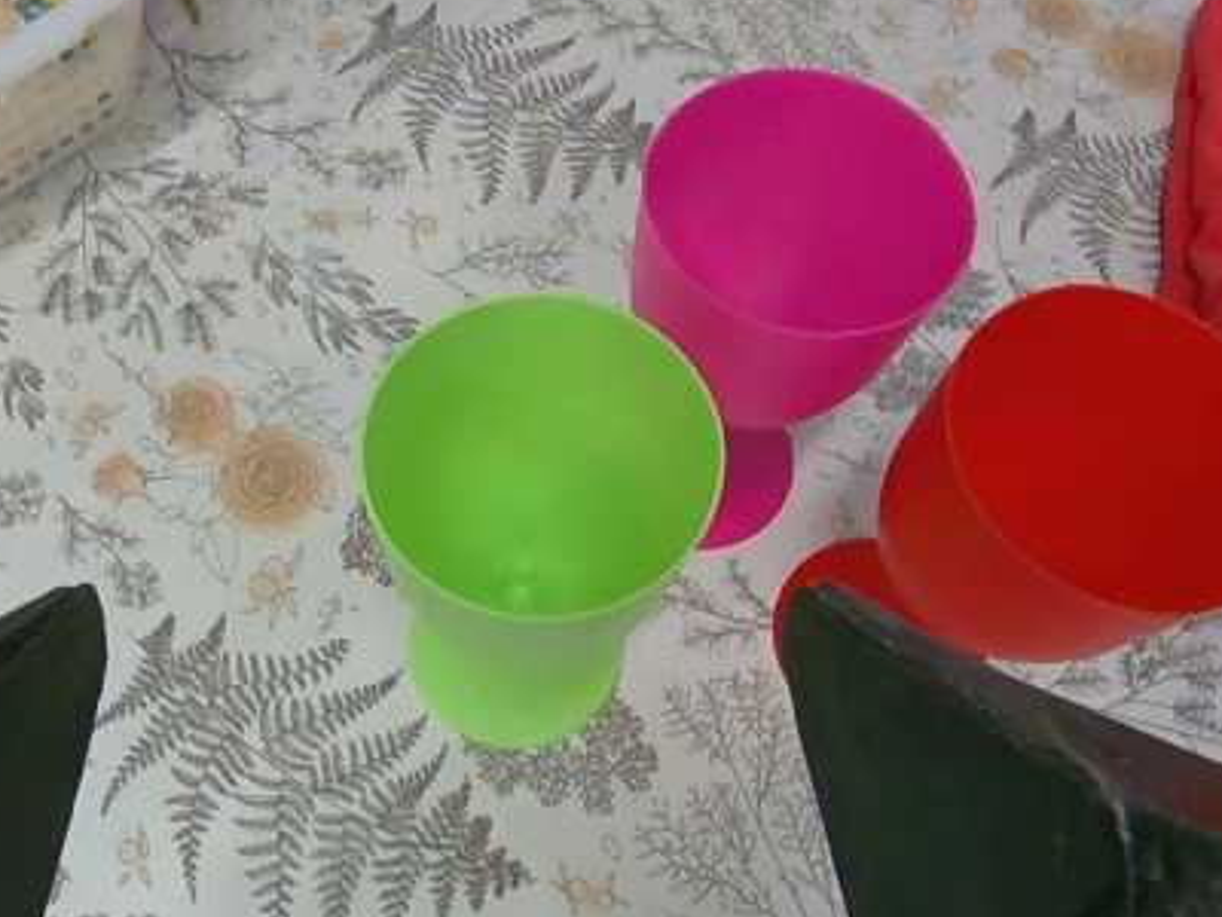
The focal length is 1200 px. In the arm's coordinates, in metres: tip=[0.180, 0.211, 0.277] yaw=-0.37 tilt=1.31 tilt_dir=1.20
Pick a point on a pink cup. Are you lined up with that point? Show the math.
Pink cup: at (811, 209)
Going straight down, the gripper lands at: (470, 860)
Offset right in the picture: about 0.104 m
Offset up in the picture: about 0.171 m
Picture right, in the arm's axes = (cos(yaw), sin(yaw)) = (cos(-0.37), sin(-0.37)) = (0.932, -0.362)
Picture up, in the arm's axes = (-sin(yaw), cos(yaw)) = (0.362, 0.932)
Move = offset right * picture right + offset up * picture up = 0.104 * (0.932, -0.362) + 0.171 * (0.362, 0.932) = (0.159, 0.122) m
New position = tip + move = (0.180, 0.211) + (0.159, 0.122) = (0.339, 0.333) m
Distance to move = sqrt(0.159^2 + 0.122^2) = 0.200 m
Lined up (within 0.02 m)? 0.200 >= 0.02, so no
